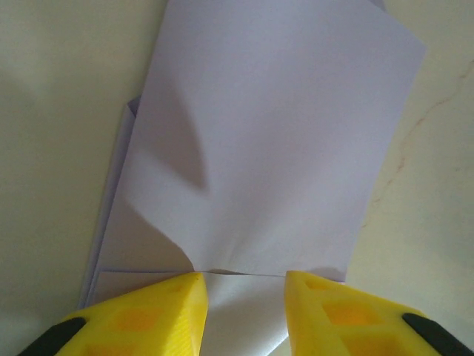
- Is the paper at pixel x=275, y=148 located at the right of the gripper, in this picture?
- Yes
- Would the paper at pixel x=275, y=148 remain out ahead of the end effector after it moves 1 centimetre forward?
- Yes
